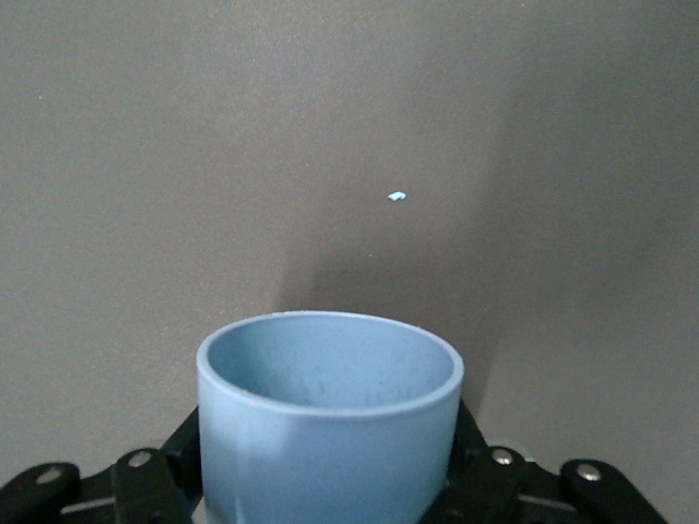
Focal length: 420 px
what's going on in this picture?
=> a light blue cup sits between the black fingers of a gripper, over a plain grey surface with a tiny pale blue speck on it.
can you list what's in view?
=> there's a light blue cup, a black gripper with metal screws, a small pale blue bit and a grey surface.
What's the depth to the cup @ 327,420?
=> about 9.3cm
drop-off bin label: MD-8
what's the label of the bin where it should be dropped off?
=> it's MD-8
